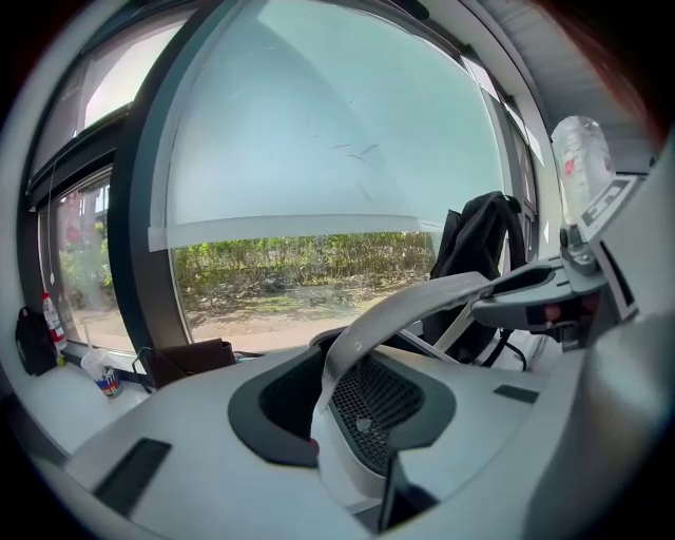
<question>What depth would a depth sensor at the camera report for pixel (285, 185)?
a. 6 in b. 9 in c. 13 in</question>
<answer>c</answer>
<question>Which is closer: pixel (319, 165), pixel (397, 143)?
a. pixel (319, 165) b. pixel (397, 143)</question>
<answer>a</answer>
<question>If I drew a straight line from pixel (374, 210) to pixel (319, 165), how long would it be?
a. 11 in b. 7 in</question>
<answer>b</answer>
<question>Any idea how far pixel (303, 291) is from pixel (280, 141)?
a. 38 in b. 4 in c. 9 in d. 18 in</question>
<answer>a</answer>
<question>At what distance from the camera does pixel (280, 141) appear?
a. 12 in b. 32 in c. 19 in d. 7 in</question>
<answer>a</answer>
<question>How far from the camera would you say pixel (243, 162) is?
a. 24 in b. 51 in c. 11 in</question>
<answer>c</answer>
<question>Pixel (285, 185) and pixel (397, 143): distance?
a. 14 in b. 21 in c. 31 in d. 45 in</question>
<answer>a</answer>
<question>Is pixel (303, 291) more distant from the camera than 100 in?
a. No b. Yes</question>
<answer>a</answer>
